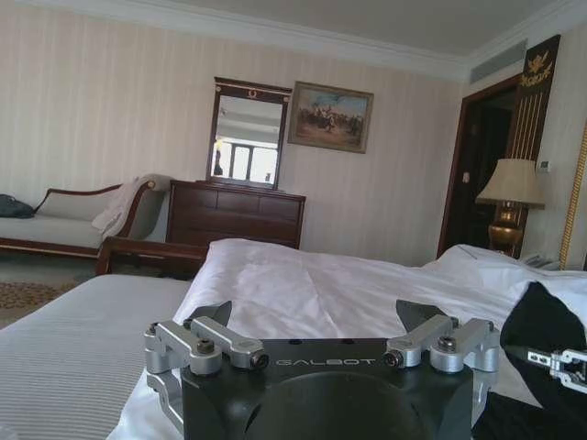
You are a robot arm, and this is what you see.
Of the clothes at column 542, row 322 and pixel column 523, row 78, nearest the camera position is the clothes at column 542, row 322.
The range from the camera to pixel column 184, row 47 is 3.41 metres.
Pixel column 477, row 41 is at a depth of 3.31 metres.
